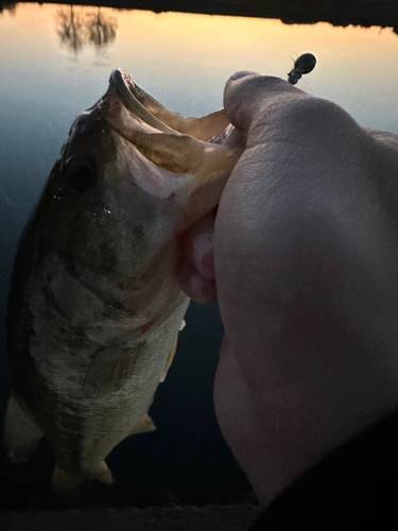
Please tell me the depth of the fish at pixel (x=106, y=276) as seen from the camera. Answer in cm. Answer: Roughly 25.4 cm
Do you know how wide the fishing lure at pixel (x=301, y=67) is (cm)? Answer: Roughly 0.8 cm
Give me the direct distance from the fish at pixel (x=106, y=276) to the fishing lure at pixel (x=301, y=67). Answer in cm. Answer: Roughly 13.9 cm
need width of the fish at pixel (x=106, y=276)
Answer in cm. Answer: Roughly 9.0 cm
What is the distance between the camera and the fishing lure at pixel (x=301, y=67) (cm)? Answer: Roughly 24.9 cm
